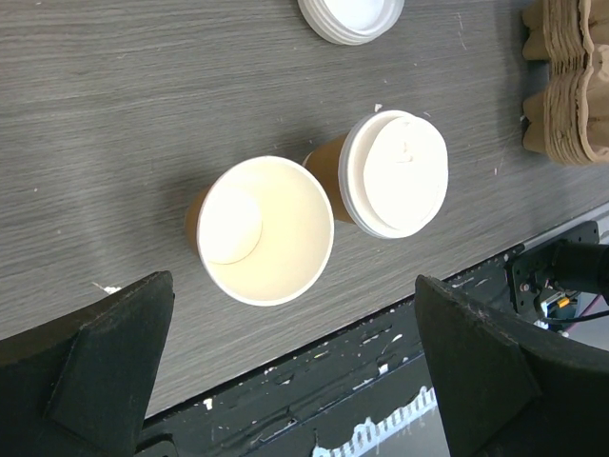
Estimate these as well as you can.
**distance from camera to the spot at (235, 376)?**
334 millimeters

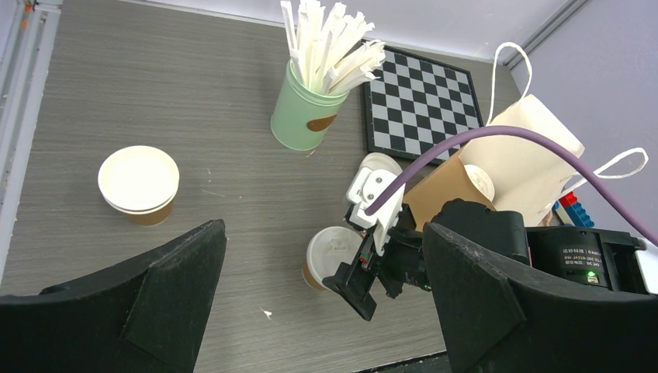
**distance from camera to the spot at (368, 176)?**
315 millimeters

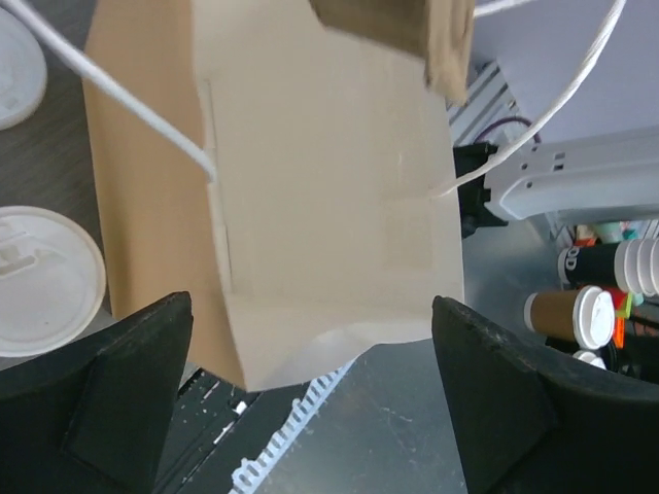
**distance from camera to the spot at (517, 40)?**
652 millimeters

